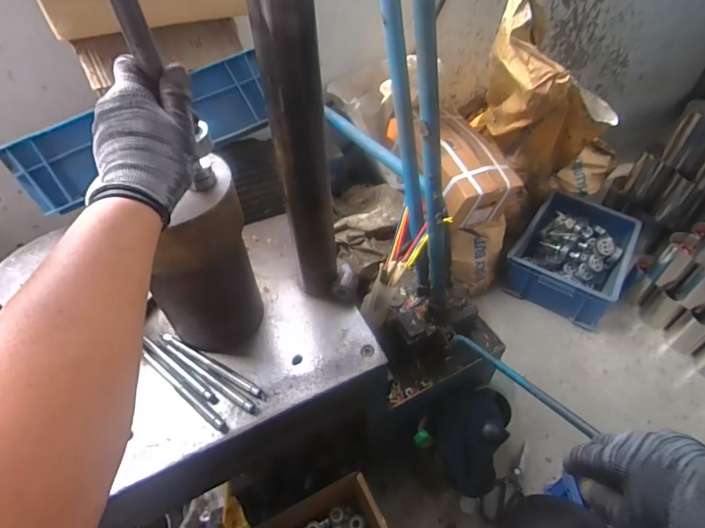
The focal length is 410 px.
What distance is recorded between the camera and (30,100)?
86.0 centimetres

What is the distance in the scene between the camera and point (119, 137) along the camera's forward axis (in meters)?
0.371

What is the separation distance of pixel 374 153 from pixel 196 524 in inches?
29.31

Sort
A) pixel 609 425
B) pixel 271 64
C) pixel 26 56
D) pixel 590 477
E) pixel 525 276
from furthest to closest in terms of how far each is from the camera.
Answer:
pixel 525 276
pixel 609 425
pixel 26 56
pixel 271 64
pixel 590 477

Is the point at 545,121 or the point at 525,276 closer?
the point at 545,121

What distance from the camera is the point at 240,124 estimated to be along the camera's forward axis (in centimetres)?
76.0

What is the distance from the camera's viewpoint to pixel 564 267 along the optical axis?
1.191 meters

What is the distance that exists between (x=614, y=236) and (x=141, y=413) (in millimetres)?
1285

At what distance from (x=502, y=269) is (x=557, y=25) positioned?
812 millimetres

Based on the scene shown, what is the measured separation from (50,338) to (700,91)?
2.459m

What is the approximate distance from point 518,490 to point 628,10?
60.59 inches

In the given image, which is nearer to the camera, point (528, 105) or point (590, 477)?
point (590, 477)

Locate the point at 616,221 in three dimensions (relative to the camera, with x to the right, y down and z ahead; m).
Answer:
(0.820, -0.132, 1.205)

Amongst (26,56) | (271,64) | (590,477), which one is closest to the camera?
(590,477)

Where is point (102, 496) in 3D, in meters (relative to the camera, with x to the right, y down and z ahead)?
(-0.146, 0.138, 0.262)

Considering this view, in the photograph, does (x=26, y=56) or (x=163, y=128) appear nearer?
(x=163, y=128)

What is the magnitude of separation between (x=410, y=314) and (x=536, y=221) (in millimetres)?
677

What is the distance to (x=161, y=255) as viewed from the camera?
46.8cm

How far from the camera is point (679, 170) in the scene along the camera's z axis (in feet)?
3.497

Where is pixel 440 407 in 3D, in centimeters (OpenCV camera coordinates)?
(17.4, 28.0, 79.6)

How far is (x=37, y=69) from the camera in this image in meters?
0.838

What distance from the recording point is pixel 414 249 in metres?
0.683

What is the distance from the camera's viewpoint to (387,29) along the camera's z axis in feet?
1.703
